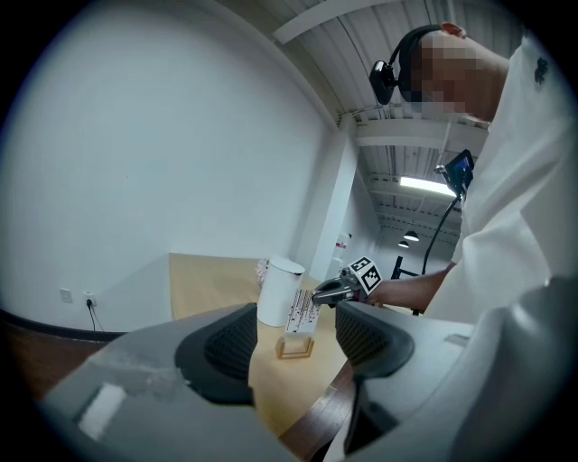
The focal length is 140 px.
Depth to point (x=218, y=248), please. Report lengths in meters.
Point (x=218, y=248) is at a depth of 0.876m.

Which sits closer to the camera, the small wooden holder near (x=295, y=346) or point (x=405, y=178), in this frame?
Of point (x=405, y=178) and the small wooden holder near (x=295, y=346), the one nearer the lens is the small wooden holder near (x=295, y=346).

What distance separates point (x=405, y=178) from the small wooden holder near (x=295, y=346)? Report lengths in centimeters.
Measured point to point, point (x=405, y=178) and the small wooden holder near (x=295, y=346) are 234.1cm apart.

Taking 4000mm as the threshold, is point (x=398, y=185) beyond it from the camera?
no

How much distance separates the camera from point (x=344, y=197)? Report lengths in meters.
Point (x=344, y=197) is at a depth of 1.579m.

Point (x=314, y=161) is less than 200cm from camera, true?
yes

